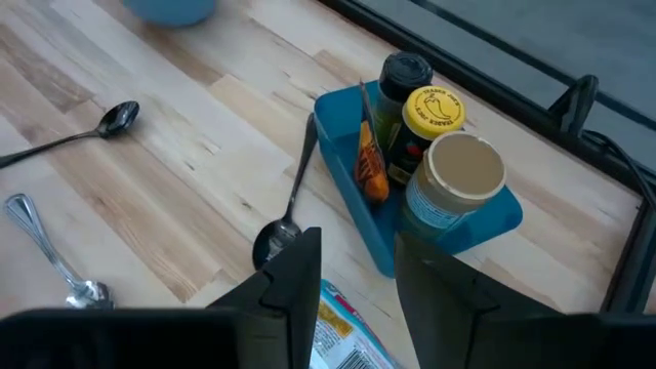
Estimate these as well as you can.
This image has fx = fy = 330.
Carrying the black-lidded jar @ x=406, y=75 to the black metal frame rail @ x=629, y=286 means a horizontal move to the right in the frame.
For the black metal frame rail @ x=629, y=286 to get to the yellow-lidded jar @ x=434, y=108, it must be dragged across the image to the left.
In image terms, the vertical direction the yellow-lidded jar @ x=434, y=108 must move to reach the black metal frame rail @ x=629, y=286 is down.
